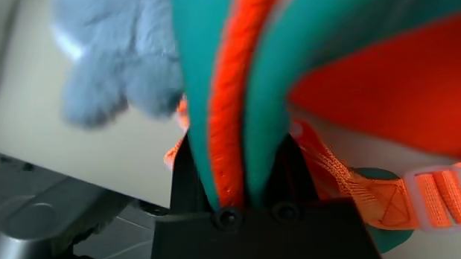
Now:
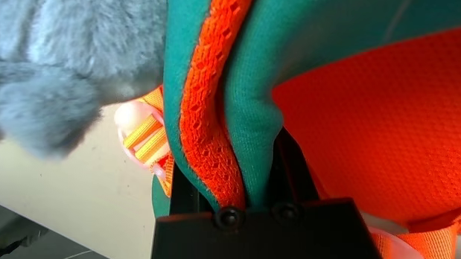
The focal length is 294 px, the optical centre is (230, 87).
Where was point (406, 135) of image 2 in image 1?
out of view
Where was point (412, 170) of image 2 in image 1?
out of view
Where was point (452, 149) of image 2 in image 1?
out of view
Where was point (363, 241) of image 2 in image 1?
on the gripper
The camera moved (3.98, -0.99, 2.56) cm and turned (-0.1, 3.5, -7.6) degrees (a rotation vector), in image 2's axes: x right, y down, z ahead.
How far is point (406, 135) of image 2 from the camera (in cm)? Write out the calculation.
Same point in image 1: out of view, so can't triangulate
Depth ~ 14.1 cm
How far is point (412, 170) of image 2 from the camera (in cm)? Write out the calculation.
Same point in image 1: out of view, so can't triangulate
Depth ~ 14.3 cm
